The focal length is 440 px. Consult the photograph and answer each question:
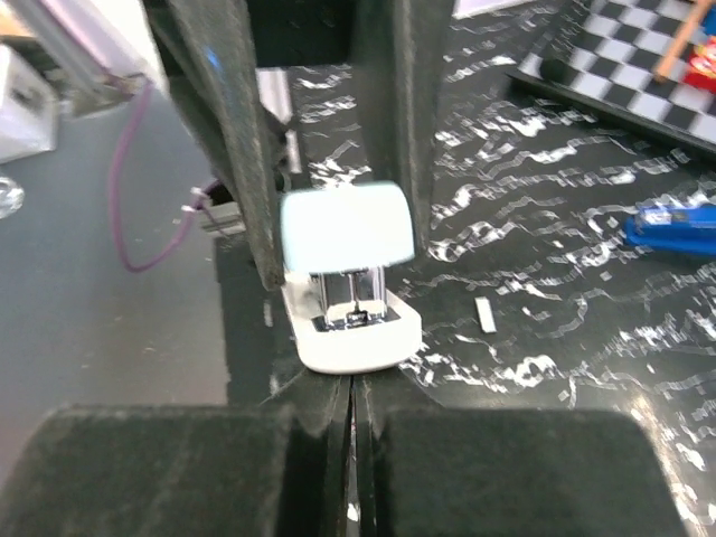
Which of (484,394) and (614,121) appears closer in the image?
(484,394)

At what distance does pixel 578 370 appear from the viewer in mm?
434

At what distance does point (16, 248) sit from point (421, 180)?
0.71m

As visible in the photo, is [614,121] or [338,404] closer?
[338,404]

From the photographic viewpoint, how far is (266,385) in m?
0.47

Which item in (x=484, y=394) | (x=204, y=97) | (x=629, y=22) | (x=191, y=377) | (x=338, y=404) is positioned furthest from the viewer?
(x=629, y=22)

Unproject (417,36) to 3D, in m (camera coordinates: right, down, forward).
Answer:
(0.013, -0.051, 0.093)

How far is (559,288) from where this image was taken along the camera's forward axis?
472 millimetres

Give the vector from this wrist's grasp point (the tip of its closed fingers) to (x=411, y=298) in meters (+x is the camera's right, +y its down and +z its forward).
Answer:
(0.060, 0.008, 0.342)

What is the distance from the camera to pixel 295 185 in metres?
0.58

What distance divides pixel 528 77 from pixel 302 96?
0.32m

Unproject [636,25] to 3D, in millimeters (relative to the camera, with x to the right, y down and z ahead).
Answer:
(374, -334, 585)

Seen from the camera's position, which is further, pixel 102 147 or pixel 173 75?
pixel 102 147

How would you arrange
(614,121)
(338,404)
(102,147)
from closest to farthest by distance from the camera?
(338,404)
(614,121)
(102,147)

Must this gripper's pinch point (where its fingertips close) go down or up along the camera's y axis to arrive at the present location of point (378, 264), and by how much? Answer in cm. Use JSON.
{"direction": "up", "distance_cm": 2.1}

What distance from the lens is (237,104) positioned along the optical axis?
0.09 meters

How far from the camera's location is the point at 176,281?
545mm

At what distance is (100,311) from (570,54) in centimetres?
66.9

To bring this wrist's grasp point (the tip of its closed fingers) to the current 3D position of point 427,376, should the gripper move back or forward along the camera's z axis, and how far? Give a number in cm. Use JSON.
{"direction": "forward", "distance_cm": 30.4}

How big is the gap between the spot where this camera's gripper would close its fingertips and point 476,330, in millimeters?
343

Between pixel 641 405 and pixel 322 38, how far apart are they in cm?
44.1

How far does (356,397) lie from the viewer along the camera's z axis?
0.276 feet

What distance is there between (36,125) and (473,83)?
648mm

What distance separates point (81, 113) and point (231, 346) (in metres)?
0.50

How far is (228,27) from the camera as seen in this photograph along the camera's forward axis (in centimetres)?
8.5

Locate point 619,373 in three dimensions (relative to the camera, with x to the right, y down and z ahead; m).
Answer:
(0.256, 0.098, 0.427)

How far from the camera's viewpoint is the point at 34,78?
0.68 metres
